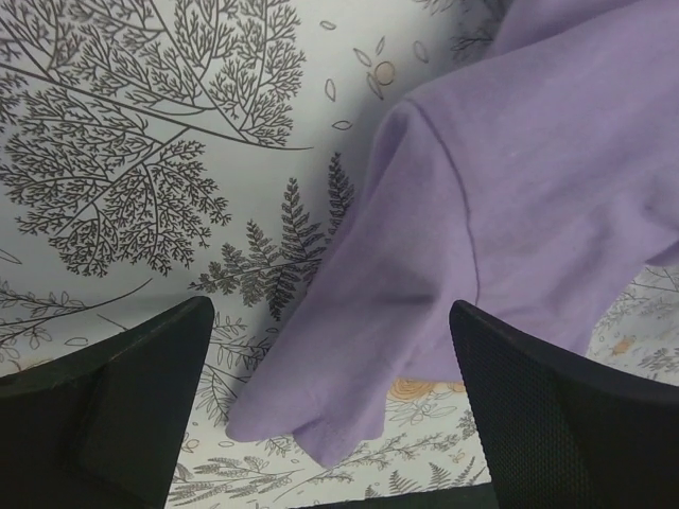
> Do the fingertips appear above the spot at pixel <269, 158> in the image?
No.
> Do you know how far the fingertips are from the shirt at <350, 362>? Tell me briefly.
Estimated at 32 mm.
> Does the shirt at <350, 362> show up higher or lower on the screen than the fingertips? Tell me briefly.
In the 2D image, the shirt at <350, 362> appears lower than the fingertips.
